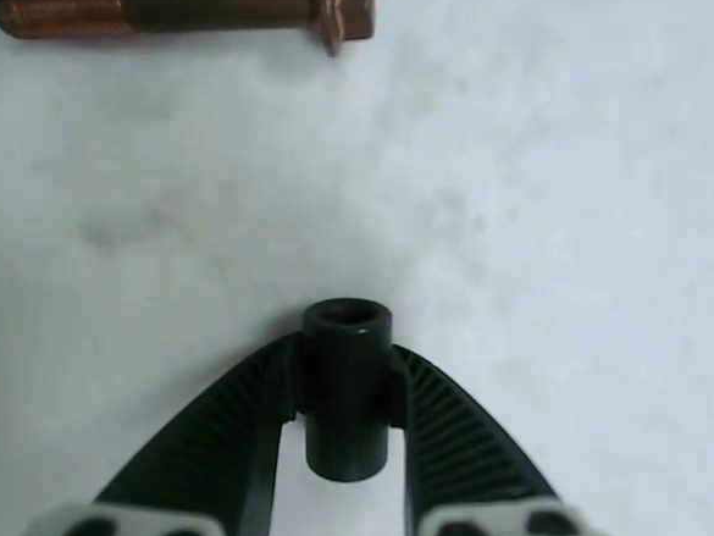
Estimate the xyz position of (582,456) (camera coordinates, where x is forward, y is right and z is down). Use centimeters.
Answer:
(12.7, 5.2, 4.4)

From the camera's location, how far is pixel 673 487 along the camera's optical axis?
0.128 meters

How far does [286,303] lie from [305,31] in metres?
0.058

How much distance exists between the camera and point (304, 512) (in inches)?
5.03

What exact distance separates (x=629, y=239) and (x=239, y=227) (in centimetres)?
8.6

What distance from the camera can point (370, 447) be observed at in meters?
0.120

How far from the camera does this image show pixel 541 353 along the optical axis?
0.407 feet

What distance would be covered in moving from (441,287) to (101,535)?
0.258ft

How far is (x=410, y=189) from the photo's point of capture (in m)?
0.120

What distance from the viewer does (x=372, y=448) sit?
0.120 metres

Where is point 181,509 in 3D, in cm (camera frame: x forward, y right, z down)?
(8.0, -2.5, 3.5)

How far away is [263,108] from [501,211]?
5.6 centimetres

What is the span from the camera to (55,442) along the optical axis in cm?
12.6

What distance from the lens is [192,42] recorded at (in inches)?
4.58

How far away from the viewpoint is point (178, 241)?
0.397 feet

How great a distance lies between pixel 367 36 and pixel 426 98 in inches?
0.68

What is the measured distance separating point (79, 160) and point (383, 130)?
0.213 ft

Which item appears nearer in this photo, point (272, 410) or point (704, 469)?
point (272, 410)

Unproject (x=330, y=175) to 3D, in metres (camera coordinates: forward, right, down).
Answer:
(0.120, -0.006, -0.020)
